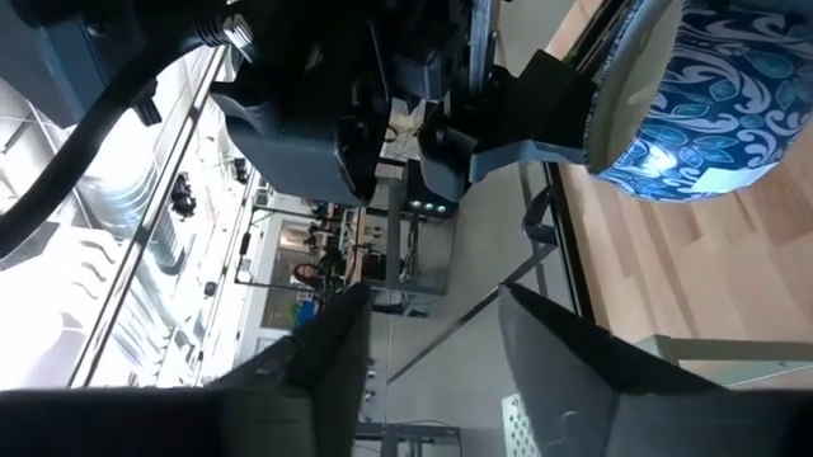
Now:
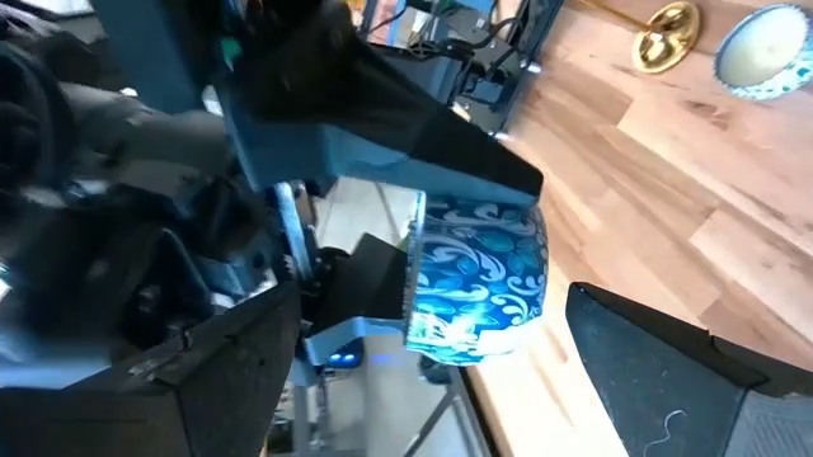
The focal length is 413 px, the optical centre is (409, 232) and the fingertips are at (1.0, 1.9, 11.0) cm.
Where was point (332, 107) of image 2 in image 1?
out of view
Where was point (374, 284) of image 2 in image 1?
[547, 108]
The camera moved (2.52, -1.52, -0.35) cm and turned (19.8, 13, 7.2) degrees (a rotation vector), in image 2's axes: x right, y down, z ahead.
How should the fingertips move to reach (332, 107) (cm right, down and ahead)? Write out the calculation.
Match in image 1: out of view, so can't triangulate
Depth ≈ 11.8 cm
Right of the camera = (x - centre x) · depth / focal length = (332 - 409) · 11.8 / 413 = -2.2 cm
Down from the camera = (y - centre y) · depth / focal length = (107 - 232) · 11.8 / 413 = -3.6 cm
From the fingertips = (right, down, depth) - fingertips = (-2.2, -3.6, 11.8) - (1.0, 1.9, 11.0) = (-3.2, -5.5, 0.8) cm
Would the fingertips close on that exact spot? no
